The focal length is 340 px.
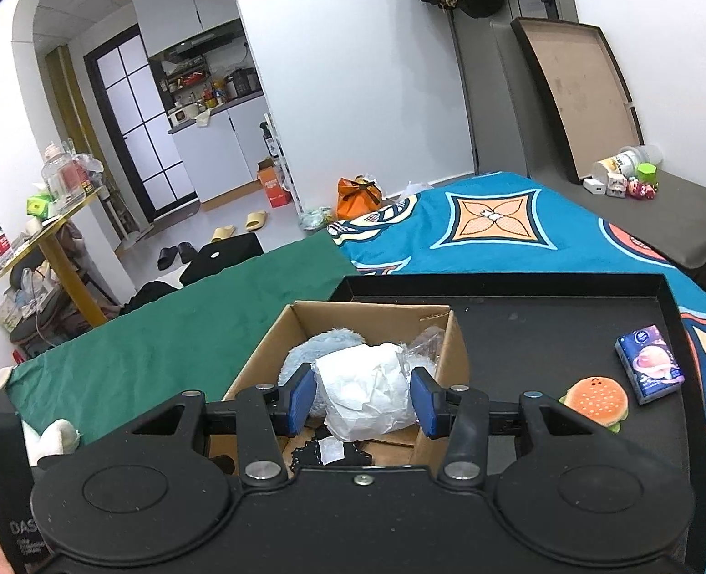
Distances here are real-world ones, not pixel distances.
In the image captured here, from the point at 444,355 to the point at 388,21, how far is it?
1.52m

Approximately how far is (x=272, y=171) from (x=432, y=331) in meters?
1.94

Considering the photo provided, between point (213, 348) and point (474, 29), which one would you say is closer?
point (213, 348)

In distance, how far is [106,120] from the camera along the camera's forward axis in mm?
2176

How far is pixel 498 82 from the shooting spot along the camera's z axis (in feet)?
3.66

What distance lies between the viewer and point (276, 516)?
45 mm

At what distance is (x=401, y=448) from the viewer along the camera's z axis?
0.832 feet

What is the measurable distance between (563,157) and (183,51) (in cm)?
265.9

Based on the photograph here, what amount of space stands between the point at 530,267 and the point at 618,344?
17.3 cm

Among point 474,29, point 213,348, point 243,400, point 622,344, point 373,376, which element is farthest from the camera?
point 474,29

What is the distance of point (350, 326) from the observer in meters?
0.29

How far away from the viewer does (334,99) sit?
130.8 cm

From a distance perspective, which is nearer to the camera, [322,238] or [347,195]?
[322,238]

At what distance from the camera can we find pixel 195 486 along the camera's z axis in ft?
0.16

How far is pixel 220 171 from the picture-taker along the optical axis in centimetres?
236.5

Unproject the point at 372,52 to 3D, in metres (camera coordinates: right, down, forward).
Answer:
(0.076, -1.009, 1.211)

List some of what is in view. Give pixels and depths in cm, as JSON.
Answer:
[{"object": "bed", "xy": [513, 258], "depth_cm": 41.8}, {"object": "black tray", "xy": [559, 318], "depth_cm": 30.9}, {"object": "crumpled white paper wad", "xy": [371, 390], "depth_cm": 12.6}, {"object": "tissue pack", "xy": [650, 363], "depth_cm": 20.6}, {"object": "cardboard box", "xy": [257, 359], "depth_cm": 26.2}, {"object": "burger toy", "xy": [597, 400], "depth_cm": 20.2}]

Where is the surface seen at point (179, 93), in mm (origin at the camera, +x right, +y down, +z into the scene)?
(-1469, -1620, 2247)
